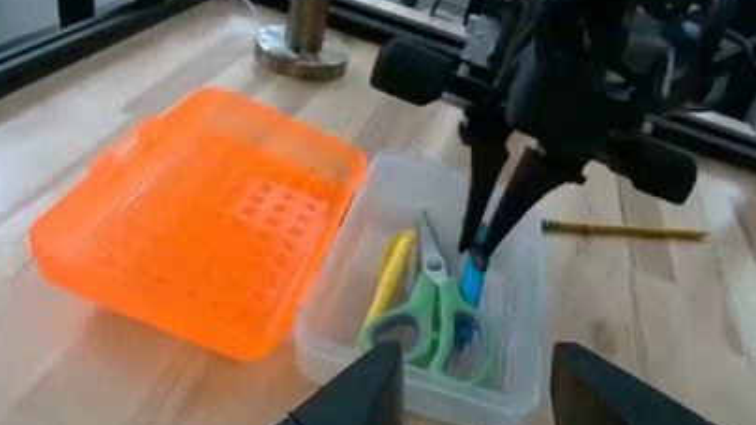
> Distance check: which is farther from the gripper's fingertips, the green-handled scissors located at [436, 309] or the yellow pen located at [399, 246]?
yellow pen
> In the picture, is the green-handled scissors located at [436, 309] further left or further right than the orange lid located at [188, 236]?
right
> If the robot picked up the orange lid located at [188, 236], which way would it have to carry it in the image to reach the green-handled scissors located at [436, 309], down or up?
down
